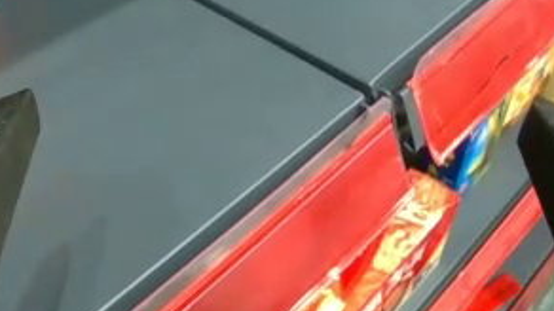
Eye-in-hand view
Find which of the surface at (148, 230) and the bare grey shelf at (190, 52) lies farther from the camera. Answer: bare grey shelf at (190, 52)
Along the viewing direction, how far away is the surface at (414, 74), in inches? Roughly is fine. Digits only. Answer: 10
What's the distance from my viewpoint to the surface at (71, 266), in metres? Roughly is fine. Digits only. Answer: 0.18
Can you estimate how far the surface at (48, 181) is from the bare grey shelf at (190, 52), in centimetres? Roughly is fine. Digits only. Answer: 8
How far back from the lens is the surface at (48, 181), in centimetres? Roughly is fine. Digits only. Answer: 21
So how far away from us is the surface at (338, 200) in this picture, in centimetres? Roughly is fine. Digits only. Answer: 23
